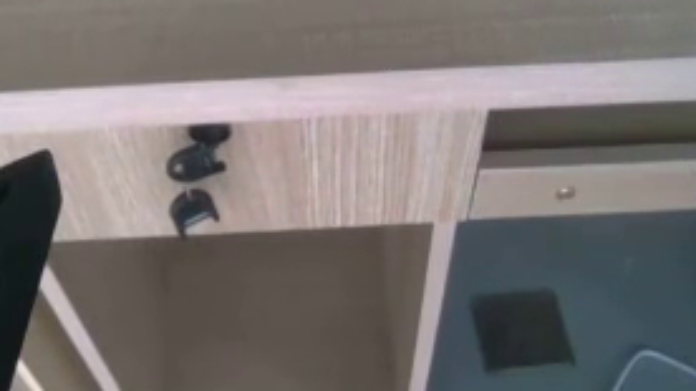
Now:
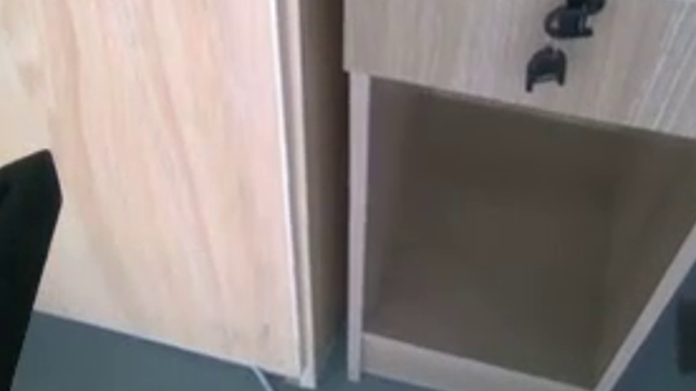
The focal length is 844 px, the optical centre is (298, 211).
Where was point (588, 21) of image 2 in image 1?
[217, 155]
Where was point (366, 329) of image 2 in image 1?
out of view
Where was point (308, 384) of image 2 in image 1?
out of view
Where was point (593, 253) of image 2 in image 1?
[375, 289]
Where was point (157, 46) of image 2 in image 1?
out of view
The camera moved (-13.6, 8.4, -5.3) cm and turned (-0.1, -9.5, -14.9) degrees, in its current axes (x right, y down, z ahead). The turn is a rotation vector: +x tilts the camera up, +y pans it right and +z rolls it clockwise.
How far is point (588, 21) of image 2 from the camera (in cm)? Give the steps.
Match in image 1: (217, 155)
Lens distortion: small
Corrected for the turn = (217, 155) rotated by (0.1, 9.5, 14.9) degrees = (373, 153)
Shift in x = 373 - 588 = -215 px
Pixels from centre = 373 - 298 = 75 px
Depth = (focal length * move right - pixels from centre * move ahead) / shift = (844 * (-13.6) - 75 * (-5.3)) / (-215) = (-11478.4 - (-397.5)) / (-215) = -11080.9 / (-215) = 51.5 cm
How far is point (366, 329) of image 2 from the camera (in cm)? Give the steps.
Match in image 1: out of view, so can't triangulate
Depth by eye ~ 98.1 cm
